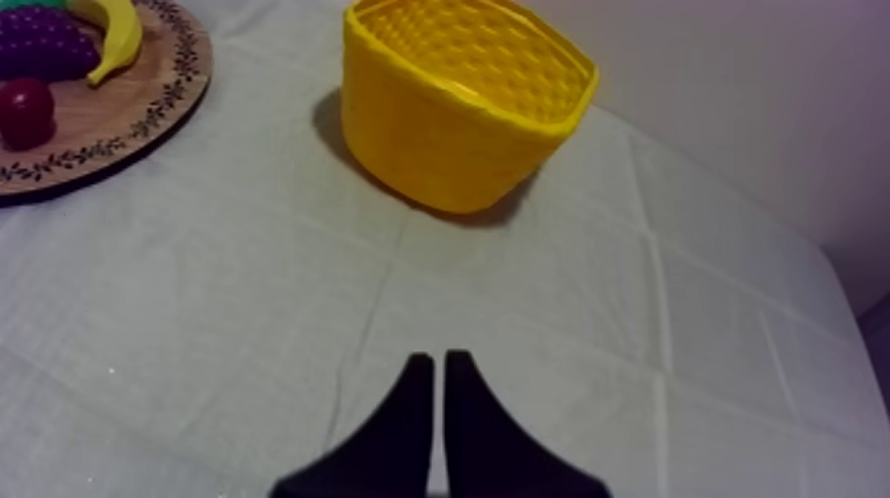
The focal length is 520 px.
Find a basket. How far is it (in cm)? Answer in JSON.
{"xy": [457, 105], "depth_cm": 29.3}
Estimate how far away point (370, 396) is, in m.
0.27
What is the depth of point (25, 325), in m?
0.21
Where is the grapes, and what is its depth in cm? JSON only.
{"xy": [48, 49], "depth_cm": 27.0}
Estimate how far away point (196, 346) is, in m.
0.25
